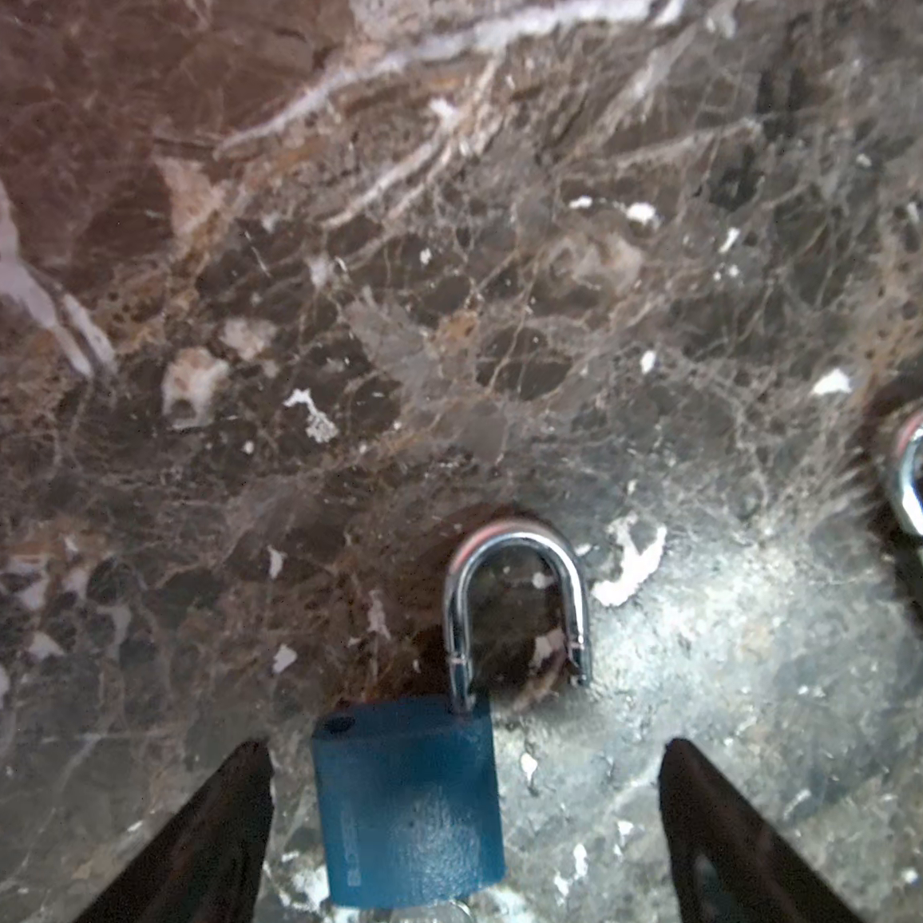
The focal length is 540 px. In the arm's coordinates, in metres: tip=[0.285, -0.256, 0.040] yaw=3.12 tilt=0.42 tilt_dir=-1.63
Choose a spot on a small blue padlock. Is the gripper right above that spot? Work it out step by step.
Small blue padlock: pixel (406, 805)
Spot straight below the gripper: (453, 730)
Gap right in the image ≈ -0.010 m
Gap up in the image ≈ -0.014 m
Image right, in the arm's axes = (cos(yaw), sin(yaw)) = (cos(3.12), sin(3.12)) = (-1.000, 0.022)
Image up, in the arm's axes = (-sin(yaw), cos(yaw)) = (-0.022, -1.000)
Move = gap right × image right + gap up × image up = -0.010 × (-1.000, 0.022) + (-0.014) × (-0.022, -1.000) = (0.010, 0.014) m
Target = tip + move = (0.285, -0.256) + (0.010, 0.014) = (0.295, -0.242) m
Length of the move = √(0.010² + 0.014²) = 0.017 m
Lined up (within 0.02 m)? 0.017 < 0.02, so yes
